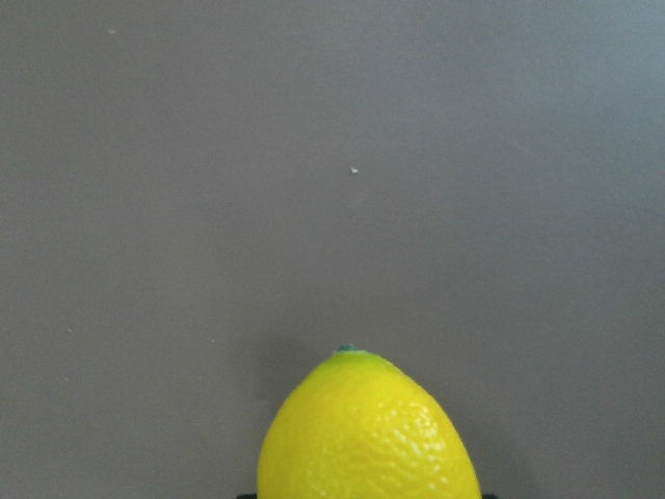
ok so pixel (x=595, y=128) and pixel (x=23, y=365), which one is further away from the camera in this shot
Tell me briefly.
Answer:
Pixel (x=595, y=128).
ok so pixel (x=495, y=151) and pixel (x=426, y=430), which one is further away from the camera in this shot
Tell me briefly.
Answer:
Pixel (x=495, y=151).
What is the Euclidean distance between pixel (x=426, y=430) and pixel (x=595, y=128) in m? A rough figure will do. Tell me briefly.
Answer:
Approximately 0.18 meters.
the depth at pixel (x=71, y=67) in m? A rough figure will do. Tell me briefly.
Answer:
Roughly 0.19 meters from the viewpoint.
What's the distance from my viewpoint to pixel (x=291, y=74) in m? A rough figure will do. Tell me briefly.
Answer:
Around 0.21 meters.
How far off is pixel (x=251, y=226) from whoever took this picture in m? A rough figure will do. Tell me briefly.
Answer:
Roughly 0.19 meters from the viewpoint.
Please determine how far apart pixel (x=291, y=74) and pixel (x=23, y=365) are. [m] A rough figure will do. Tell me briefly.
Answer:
Approximately 0.15 meters.
